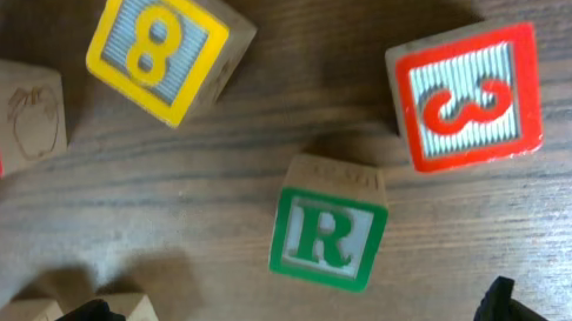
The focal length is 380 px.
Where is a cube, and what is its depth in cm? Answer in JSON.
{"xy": [331, 221], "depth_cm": 10.6}
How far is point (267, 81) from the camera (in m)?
0.125
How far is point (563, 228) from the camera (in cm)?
12.7
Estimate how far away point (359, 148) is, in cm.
12.8
